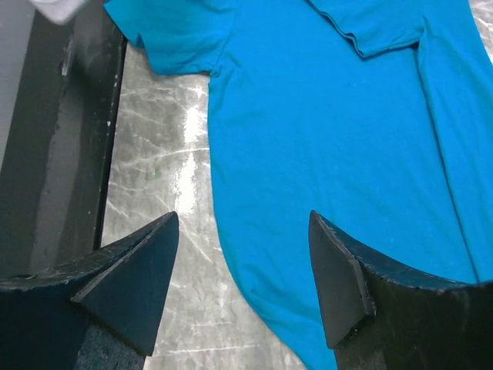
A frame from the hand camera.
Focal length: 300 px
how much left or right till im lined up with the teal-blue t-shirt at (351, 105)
right: 4.7 in
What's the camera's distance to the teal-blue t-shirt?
13.8 in
